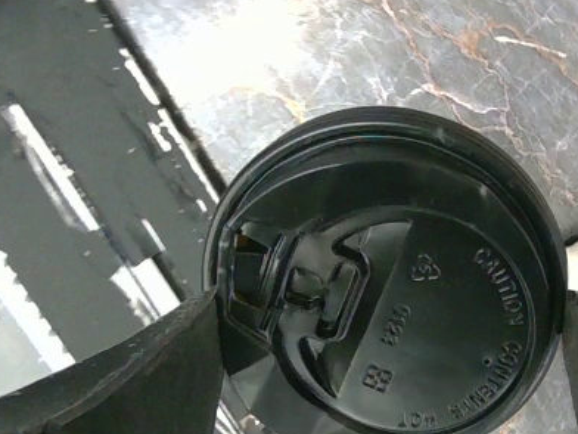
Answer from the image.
Give the 3D distance separating the spot at (x=403, y=431) and the spot at (x=151, y=77).
[1] 40 centimetres [2] 23 centimetres [3] 13 centimetres
2

I'm checking: the spot at (x=62, y=343) further than 46 centimetres from the camera?
[1] Yes [2] No
2

Depth to the spot at (x=304, y=419), please.
[1] 7 centimetres [2] 3 centimetres [3] 15 centimetres
3

More than 50 centimetres between the camera and the spot at (x=8, y=301)?
[1] Yes [2] No
2

